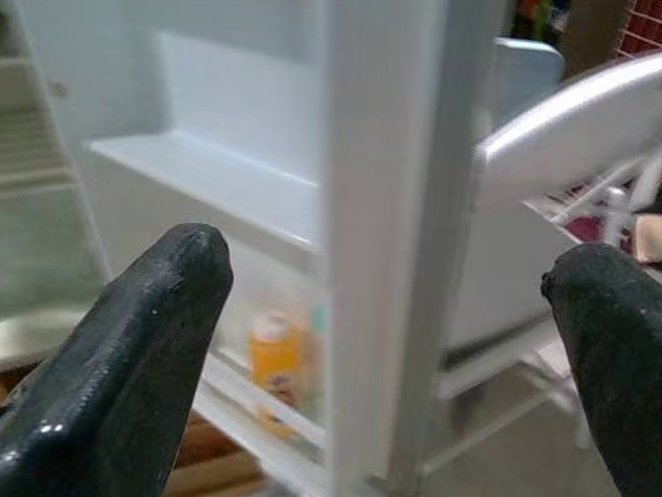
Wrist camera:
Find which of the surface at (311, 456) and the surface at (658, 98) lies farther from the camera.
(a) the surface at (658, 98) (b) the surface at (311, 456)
b
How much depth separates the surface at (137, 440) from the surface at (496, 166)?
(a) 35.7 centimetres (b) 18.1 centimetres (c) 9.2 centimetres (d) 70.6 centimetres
a
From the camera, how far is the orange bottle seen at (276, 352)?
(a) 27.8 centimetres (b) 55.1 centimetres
b
